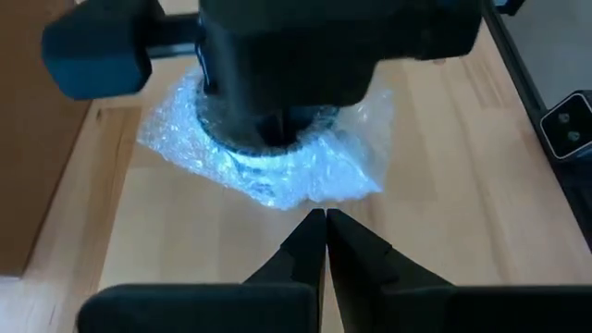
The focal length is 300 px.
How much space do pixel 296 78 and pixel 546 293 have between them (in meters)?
0.094

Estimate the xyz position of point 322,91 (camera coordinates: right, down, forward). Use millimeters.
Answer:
(9, -30, 113)

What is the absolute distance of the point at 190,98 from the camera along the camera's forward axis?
0.182 metres

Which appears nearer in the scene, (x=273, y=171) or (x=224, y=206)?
(x=273, y=171)

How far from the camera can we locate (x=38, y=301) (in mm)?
228

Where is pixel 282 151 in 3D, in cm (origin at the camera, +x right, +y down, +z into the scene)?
(-0.9, -1.1, 17.0)

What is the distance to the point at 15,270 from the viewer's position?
0.232 m

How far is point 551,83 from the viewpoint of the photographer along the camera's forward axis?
325mm

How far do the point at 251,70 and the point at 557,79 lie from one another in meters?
0.385

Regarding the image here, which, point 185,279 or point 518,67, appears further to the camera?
point 518,67

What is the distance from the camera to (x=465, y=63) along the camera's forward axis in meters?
0.329

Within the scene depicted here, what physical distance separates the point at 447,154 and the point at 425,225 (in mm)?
75

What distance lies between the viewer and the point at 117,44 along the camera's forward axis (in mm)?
133

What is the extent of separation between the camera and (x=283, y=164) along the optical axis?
17.6 cm

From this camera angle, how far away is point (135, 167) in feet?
0.912

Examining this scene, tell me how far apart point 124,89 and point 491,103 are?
12.80 inches

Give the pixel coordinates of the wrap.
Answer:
(314, 190)
